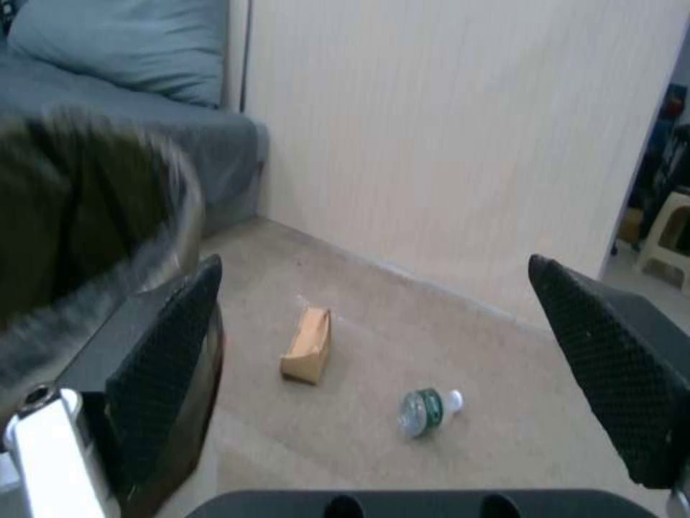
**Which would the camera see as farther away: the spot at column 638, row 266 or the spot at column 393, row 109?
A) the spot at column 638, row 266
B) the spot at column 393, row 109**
A

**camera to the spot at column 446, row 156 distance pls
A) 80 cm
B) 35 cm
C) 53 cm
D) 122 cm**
D

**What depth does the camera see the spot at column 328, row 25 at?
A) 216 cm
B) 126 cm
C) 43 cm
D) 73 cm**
B

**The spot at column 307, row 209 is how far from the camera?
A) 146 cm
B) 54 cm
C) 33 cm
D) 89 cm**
A

